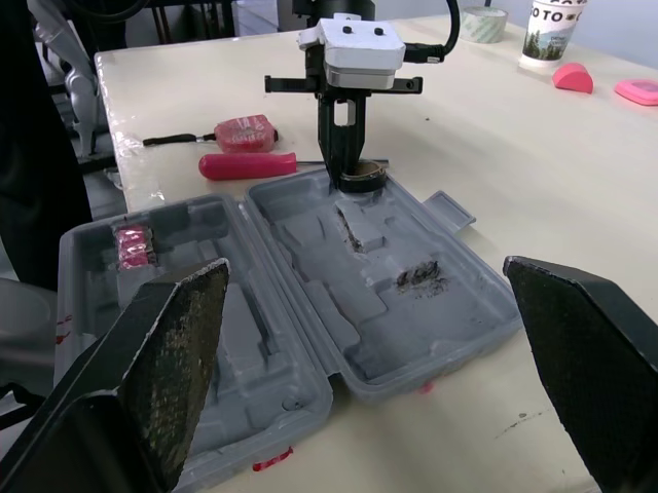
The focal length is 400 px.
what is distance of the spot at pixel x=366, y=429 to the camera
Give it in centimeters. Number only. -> 19.6
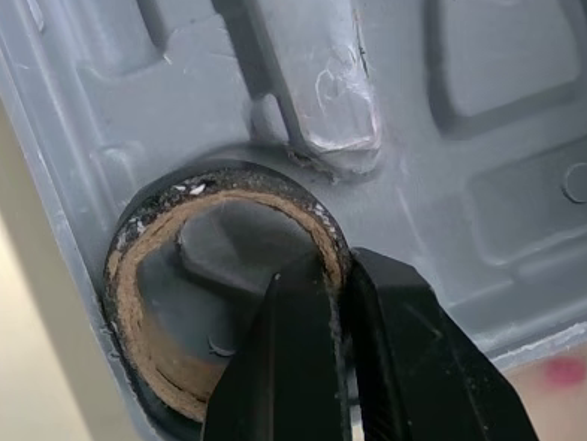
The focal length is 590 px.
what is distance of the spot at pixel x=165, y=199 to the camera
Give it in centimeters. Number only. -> 9.6
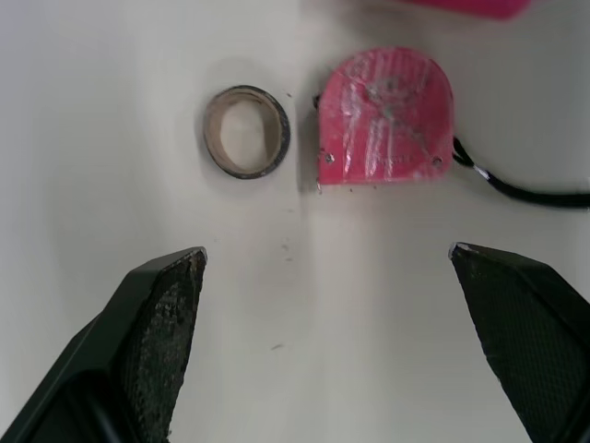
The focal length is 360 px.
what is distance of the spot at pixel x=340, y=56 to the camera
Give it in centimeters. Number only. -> 15.9
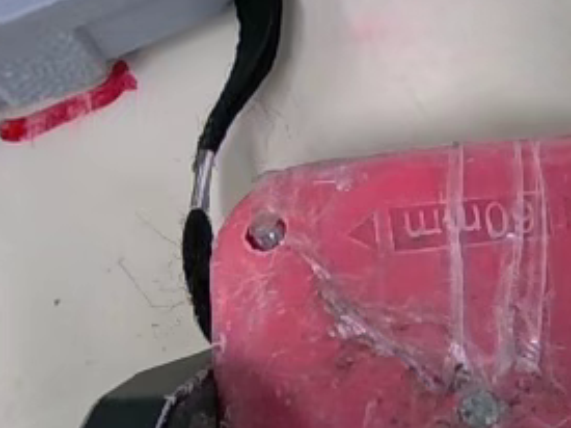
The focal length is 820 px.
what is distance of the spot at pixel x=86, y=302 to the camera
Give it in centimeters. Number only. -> 10.7
